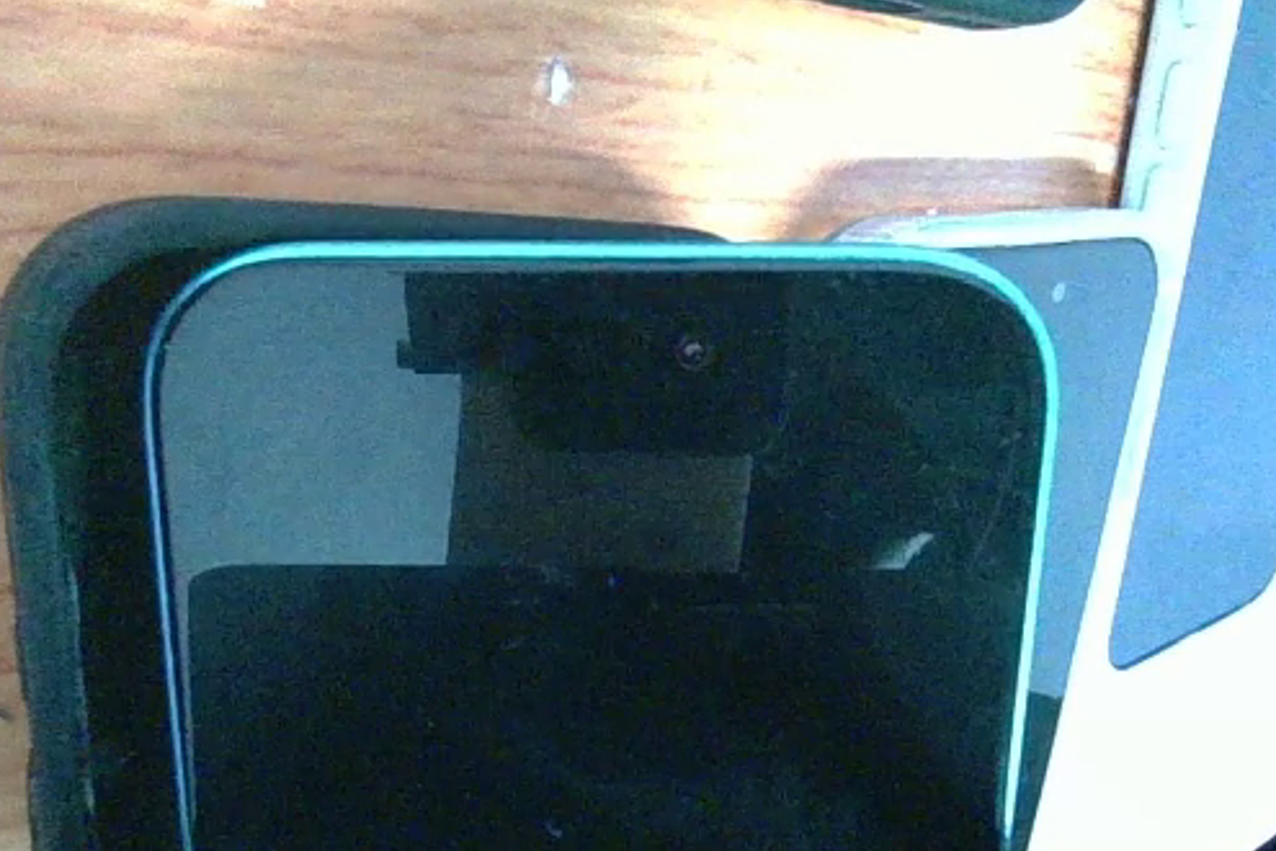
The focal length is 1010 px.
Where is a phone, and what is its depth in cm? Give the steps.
Position in the image: (596, 576)
Edge pixels: (171, 704), (1022, 704)
Apparent size = 1022 - 171 = 851 px
Physical size ≈ 7.0 cm
Distance = focal length × physical size / apparent size = 1010 × 7.0 / 851 = 8.3 cm
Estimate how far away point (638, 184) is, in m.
0.11
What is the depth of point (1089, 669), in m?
0.18
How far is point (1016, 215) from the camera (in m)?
0.13
